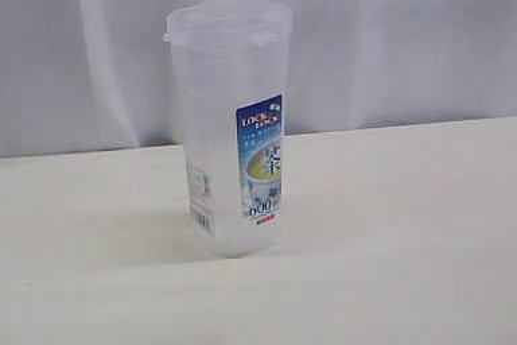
The breadth of the tall plastic container at <230, 131> is about 0.07 m.
Tip to tip, the tall plastic container at <230, 131> measures about 0.18 m.
Looking through the camera, the tall plastic container at <230, 131> is about 0.44 m away.
